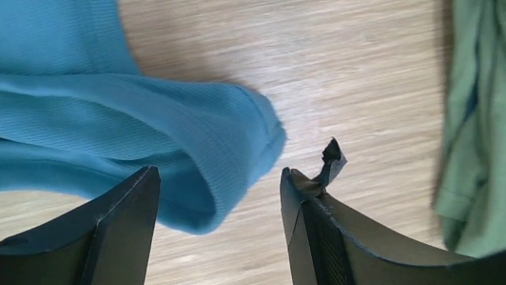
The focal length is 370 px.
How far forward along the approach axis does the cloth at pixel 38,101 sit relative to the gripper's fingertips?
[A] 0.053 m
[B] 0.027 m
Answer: A
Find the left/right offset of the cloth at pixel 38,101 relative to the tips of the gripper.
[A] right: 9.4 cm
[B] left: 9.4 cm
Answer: B
